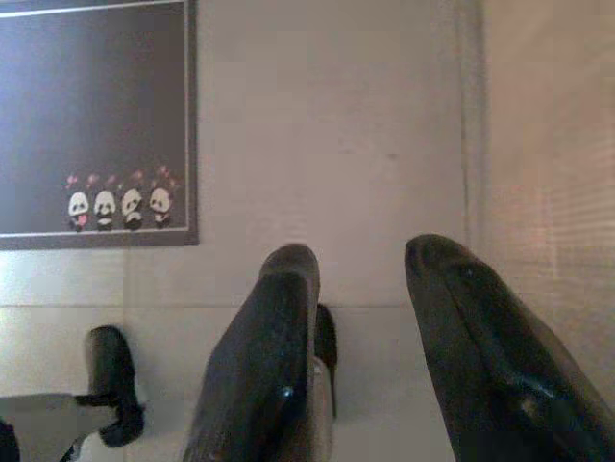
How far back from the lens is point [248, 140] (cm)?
about 66.0 centimeters

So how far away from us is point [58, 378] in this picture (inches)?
about 26.0 inches

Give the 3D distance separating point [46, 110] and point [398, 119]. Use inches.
about 23.9 inches

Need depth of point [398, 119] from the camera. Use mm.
about 645 millimeters

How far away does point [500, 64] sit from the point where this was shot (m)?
about 0.510 meters

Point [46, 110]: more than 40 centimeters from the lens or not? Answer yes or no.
yes

